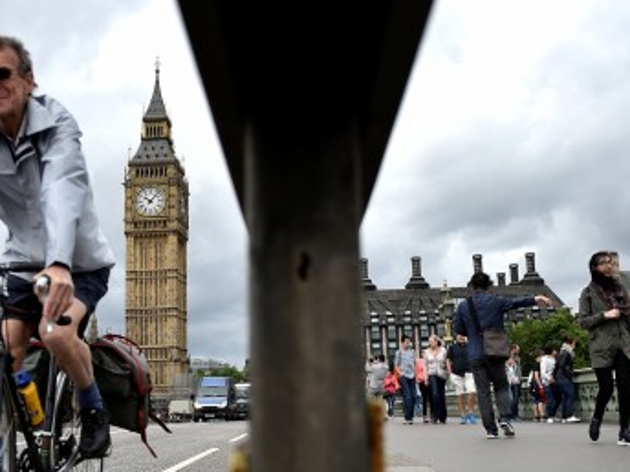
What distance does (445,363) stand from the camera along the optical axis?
16.8 metres

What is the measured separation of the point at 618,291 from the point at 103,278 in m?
6.24

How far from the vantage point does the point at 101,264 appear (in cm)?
341

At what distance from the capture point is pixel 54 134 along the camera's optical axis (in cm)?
312

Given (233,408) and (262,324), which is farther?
(233,408)

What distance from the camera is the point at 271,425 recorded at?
1209 millimetres

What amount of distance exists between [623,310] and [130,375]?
19.9 ft

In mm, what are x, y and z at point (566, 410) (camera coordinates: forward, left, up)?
(16486, -4950, -3441)

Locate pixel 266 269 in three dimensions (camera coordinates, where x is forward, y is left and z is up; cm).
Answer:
(126, 7, -5)

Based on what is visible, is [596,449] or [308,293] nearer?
[308,293]

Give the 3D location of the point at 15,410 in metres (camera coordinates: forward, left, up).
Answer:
(2.89, 1.03, -0.60)

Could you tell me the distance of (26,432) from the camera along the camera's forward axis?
2.95 m

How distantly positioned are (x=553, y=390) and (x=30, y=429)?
15.9 metres

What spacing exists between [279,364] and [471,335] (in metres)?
8.89

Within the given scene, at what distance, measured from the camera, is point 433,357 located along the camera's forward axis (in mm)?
16535

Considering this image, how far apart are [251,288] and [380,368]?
1872cm

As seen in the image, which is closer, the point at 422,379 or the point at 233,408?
the point at 422,379

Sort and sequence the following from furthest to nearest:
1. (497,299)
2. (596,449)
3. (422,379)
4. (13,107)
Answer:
(422,379) → (497,299) → (596,449) → (13,107)

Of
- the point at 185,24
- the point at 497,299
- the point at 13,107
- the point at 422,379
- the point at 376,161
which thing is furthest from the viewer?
the point at 422,379

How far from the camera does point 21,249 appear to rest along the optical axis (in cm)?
324

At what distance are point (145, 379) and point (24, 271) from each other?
0.93 metres

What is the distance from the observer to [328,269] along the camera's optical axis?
4.10 ft

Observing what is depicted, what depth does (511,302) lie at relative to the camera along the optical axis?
31.7ft
